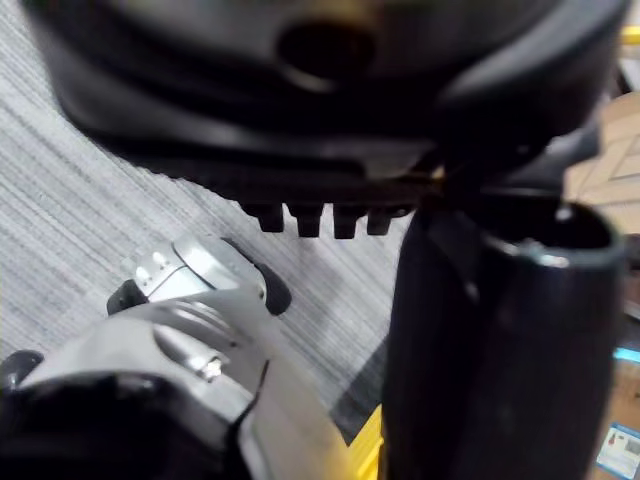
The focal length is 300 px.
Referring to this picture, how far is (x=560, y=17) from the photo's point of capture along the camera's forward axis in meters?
0.038

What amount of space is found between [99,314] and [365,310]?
1.672ft

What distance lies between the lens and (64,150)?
1.597 feet

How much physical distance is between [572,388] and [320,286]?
608mm

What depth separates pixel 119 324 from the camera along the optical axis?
8.5cm

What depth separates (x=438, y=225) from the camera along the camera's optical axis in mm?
58

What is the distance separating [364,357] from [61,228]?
2.062 ft

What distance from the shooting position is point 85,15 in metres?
0.037

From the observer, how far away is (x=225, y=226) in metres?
0.565

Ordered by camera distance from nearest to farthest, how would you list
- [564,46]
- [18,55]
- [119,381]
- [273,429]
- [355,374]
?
[564,46] → [119,381] → [273,429] → [18,55] → [355,374]

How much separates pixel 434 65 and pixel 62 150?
2.150 feet

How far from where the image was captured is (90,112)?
0.154 ft

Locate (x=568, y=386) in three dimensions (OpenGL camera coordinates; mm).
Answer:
(33, -18, -42)

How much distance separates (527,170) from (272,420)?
88 millimetres

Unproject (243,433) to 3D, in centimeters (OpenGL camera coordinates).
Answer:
(-2.2, -4.3, -7.3)

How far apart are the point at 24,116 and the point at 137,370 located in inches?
24.96

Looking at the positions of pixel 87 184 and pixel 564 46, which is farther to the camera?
pixel 87 184

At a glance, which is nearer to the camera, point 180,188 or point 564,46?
point 564,46

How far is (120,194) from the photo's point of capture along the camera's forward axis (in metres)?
0.516

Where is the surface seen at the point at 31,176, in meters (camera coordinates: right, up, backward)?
(-0.483, 0.129, -0.470)

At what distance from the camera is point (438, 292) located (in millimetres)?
53

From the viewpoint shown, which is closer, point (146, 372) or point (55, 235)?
point (146, 372)

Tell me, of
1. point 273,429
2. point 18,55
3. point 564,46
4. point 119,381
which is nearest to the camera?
point 564,46
